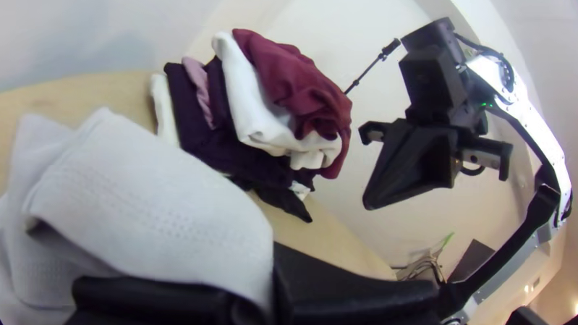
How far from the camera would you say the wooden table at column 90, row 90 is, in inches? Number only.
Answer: 9.1
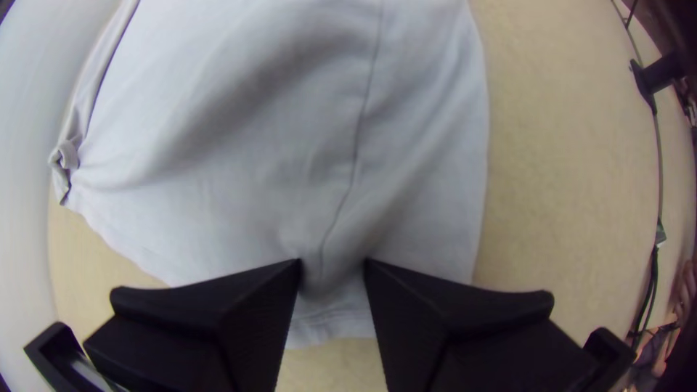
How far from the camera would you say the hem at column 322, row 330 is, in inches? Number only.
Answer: 4.6
